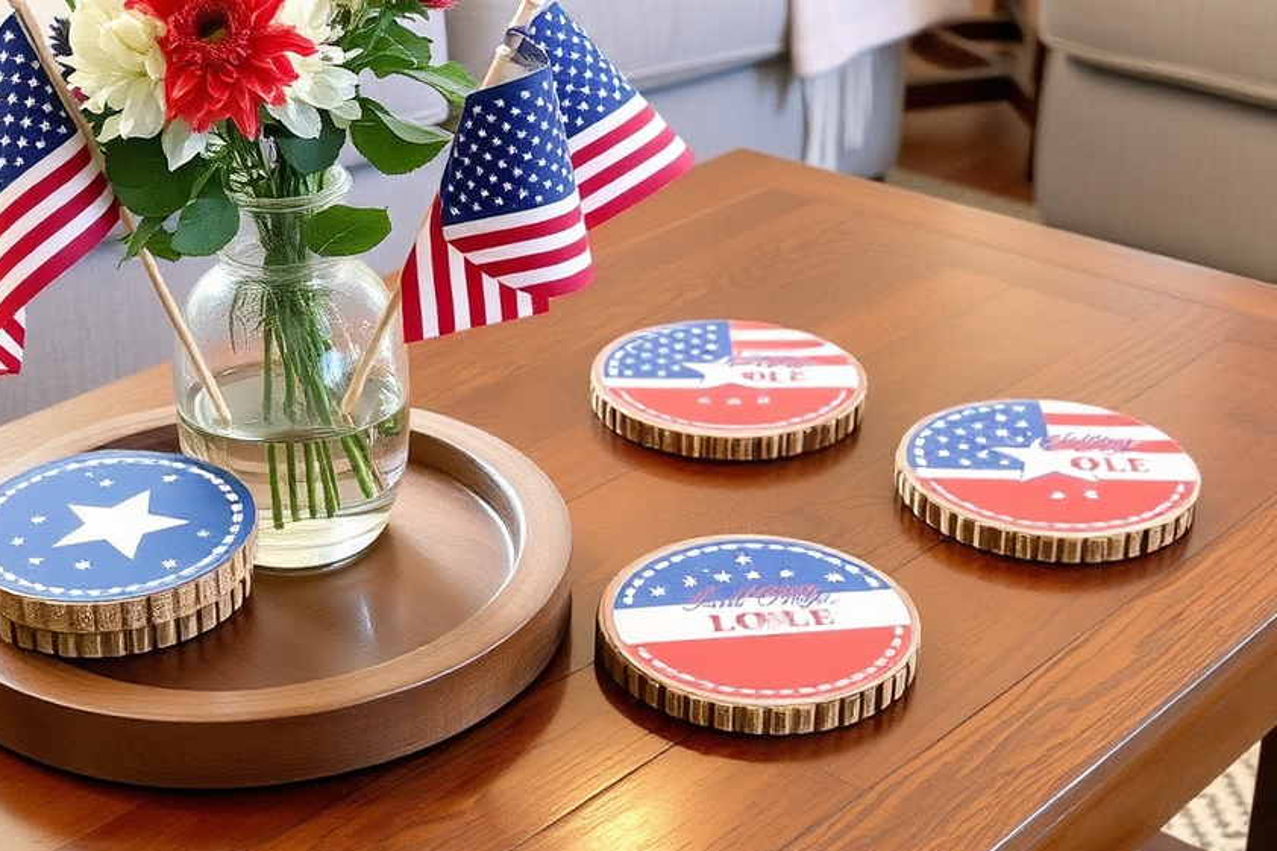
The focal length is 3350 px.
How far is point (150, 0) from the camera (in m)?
1.553
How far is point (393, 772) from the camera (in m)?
1.614
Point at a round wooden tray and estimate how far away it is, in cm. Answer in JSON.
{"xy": [294, 639], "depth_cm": 166.8}
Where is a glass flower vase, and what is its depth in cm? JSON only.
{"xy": [296, 383], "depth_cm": 167.9}
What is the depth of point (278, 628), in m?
1.676
